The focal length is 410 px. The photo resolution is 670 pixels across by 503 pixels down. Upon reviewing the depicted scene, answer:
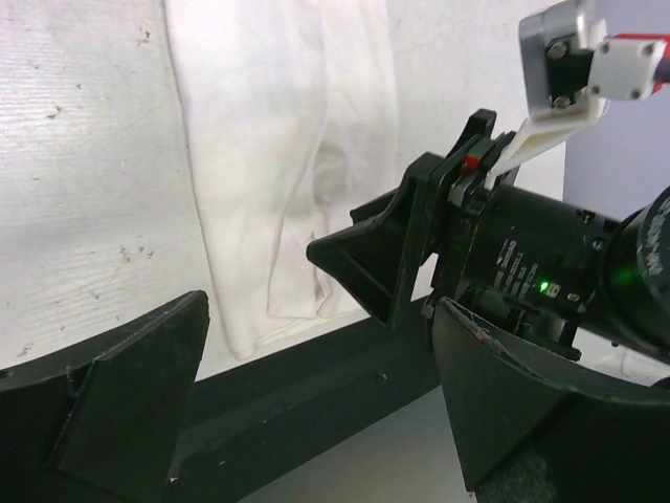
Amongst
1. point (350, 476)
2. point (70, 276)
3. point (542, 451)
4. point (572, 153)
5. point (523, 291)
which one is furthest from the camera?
point (572, 153)

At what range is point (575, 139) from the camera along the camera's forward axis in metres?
0.703

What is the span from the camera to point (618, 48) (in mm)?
134

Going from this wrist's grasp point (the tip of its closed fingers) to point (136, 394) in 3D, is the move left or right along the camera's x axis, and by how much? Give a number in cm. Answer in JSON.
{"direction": "left", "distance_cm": 4.2}

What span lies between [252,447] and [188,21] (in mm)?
364

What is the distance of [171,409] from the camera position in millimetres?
118

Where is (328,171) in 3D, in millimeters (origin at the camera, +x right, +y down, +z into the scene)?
(-4, -80, 390)

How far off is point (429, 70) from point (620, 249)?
352 mm

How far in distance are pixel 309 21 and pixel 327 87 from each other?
56 millimetres

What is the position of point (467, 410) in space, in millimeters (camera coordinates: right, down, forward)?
(36, 41, 109)

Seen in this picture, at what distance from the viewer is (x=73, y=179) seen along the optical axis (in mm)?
270

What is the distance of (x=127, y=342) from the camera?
96 millimetres

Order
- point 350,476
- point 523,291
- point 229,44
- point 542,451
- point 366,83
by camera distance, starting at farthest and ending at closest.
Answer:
point 350,476
point 366,83
point 229,44
point 523,291
point 542,451

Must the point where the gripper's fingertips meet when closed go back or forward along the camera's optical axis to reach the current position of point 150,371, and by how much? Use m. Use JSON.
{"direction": "back", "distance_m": 0.045}

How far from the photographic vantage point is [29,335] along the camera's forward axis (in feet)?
0.882

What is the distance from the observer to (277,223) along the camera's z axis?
0.367 metres

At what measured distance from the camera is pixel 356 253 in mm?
222

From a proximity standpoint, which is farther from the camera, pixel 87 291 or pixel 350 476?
pixel 350 476

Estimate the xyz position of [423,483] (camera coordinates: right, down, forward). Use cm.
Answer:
(11.5, 28.7, 51.6)

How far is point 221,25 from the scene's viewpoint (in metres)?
0.310

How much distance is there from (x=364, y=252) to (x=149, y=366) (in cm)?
13.5

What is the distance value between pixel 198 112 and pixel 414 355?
36.5cm

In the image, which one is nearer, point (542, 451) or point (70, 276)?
point (542, 451)

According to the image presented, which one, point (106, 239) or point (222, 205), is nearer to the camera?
point (106, 239)

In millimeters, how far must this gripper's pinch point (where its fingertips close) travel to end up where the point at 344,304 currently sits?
281

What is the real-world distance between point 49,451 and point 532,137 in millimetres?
188

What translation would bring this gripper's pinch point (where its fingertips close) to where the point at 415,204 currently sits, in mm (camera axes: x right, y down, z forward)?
(43, -41, 39)
